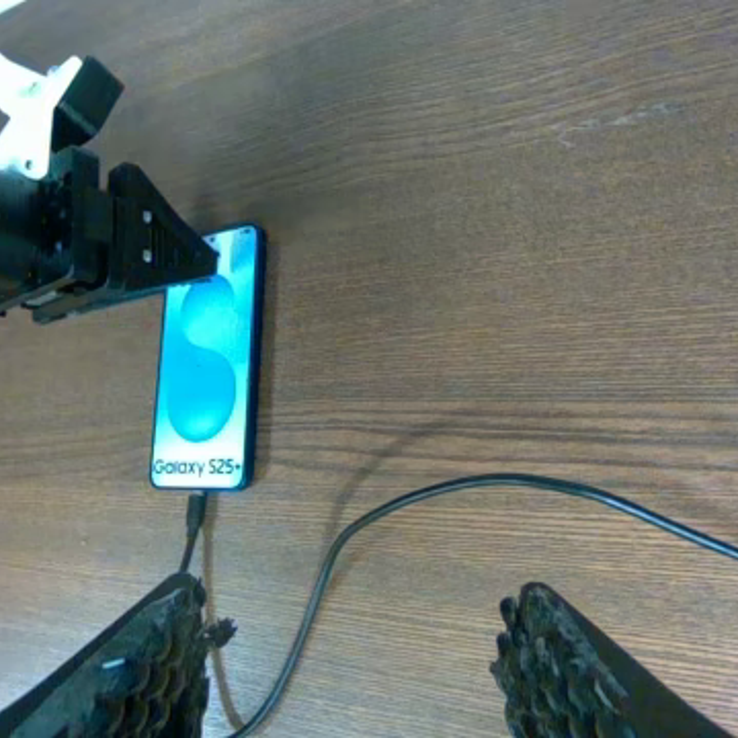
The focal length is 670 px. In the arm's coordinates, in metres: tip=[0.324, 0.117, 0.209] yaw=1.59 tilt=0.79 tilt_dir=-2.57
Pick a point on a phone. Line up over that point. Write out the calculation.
Phone: at (201, 447)
Going straight down, the gripper lands at: (606, 551)
Error right in the image ≈ -0.219 m
Error up in the image ≈ 0.053 m
Image right, in the arm's axes = (cos(yaw), sin(yaw)) = (cos(1.59), sin(1.59)) = (-0.019, 1.000)
Image up, in the arm's axes = (-sin(yaw), cos(yaw)) = (-1.000, -0.019)
Move = error right · image right + error up · image up = -0.219 · (-0.019, 1.000) + 0.053 · (-1.000, -0.019) = (-0.049, -0.220) m
Target = tip + move = (0.324, 0.117) + (-0.049, -0.220) = (0.275, -0.103) m
Length of the move = √((-0.049)² + (-0.220)²) = 0.225 m
Lined up before the move (within 0.02 m)? 0.225 ≥ 0.02, so no
